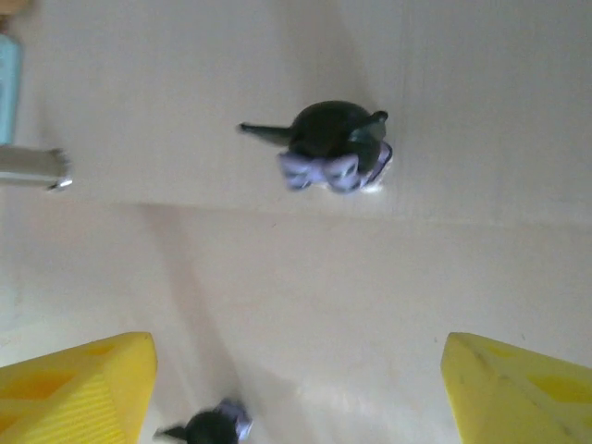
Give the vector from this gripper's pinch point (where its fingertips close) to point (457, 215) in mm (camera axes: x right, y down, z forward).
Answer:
(68, -37, 60)

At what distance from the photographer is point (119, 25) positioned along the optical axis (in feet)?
0.748

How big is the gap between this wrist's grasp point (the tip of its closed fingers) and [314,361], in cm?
17.0

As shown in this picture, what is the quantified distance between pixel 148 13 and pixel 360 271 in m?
0.207

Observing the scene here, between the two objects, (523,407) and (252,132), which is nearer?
(523,407)

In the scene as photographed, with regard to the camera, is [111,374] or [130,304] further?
[130,304]

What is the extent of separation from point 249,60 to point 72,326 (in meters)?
0.312

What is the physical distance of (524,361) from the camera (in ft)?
0.243

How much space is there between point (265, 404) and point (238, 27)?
0.825 ft

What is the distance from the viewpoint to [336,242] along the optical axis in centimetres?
24.3

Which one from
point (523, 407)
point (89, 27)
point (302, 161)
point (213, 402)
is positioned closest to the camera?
point (523, 407)

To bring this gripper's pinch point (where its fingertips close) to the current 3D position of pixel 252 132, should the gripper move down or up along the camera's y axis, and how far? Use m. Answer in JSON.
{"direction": "up", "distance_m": 0.065}

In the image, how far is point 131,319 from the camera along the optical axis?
0.319 m

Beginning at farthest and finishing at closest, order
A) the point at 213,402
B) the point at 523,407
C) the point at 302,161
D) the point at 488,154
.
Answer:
the point at 213,402 > the point at 488,154 > the point at 302,161 > the point at 523,407

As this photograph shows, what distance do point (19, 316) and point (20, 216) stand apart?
107 millimetres

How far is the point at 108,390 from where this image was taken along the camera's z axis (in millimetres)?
73

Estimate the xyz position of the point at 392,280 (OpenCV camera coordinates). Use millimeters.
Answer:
(62, 37, 229)

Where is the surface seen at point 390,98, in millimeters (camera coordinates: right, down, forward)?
(44, -56, 163)

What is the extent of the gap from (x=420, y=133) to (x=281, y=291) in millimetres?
149

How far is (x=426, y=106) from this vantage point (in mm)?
158

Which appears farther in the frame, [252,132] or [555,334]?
[555,334]

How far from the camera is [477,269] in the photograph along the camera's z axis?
0.210 m

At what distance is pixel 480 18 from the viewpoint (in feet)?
0.487

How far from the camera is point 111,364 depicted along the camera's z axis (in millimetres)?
75

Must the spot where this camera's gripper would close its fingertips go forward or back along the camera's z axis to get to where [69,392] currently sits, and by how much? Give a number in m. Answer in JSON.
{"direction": "back", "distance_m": 0.031}

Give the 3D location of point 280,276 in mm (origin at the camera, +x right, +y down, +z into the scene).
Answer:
(-10, 39, 260)
